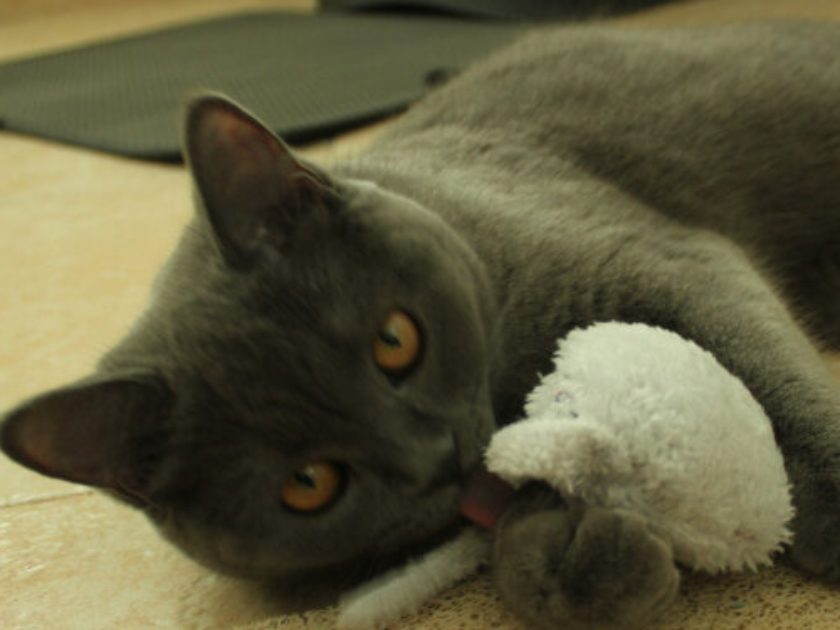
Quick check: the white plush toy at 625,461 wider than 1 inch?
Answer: yes
